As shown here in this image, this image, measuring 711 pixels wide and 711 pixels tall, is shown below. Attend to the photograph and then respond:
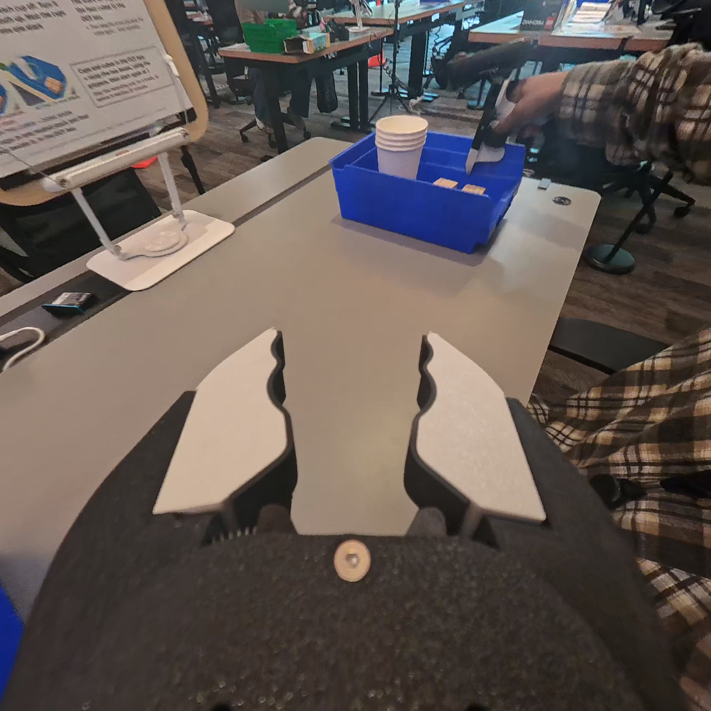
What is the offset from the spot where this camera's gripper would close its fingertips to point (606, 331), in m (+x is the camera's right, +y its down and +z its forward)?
(0.383, -0.027, 0.312)

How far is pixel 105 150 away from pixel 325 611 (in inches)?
22.84

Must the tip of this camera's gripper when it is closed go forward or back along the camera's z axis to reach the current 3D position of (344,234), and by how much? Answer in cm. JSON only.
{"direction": "forward", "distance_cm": 41.4}

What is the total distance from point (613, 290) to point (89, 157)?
1.996 meters

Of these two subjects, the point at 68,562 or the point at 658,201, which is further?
the point at 658,201

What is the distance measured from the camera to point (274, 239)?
21.99 inches

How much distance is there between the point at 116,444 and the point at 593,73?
75.5 cm

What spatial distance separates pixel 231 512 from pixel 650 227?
8.419ft

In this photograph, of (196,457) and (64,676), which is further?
(196,457)

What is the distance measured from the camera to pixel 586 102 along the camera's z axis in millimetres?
411

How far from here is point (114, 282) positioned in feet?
1.627

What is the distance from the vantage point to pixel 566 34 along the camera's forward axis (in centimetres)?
121.9

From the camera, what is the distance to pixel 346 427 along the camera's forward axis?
0.326 m

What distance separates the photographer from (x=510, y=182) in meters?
0.563

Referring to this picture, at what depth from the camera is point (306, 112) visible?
2719 millimetres

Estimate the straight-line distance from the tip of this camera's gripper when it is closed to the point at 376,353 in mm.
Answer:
245

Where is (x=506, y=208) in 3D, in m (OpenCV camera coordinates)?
(0.272, -0.265, 0.539)

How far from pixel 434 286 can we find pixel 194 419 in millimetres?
434

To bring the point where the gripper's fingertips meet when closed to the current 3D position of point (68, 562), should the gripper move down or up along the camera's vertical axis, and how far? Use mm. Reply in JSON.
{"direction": "down", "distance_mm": 46}

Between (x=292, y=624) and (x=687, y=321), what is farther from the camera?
(x=687, y=321)

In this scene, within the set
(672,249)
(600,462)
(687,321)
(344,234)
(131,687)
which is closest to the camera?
(131,687)

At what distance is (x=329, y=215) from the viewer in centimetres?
60.5

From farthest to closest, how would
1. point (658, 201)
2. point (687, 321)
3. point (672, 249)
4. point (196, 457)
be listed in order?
point (658, 201)
point (672, 249)
point (687, 321)
point (196, 457)

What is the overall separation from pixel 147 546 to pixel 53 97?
1.805ft

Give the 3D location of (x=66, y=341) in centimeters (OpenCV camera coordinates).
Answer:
(-40.5, -2.0, 41.9)

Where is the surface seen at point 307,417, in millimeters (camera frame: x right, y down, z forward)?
(-54, 70, 335)

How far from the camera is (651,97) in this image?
370mm
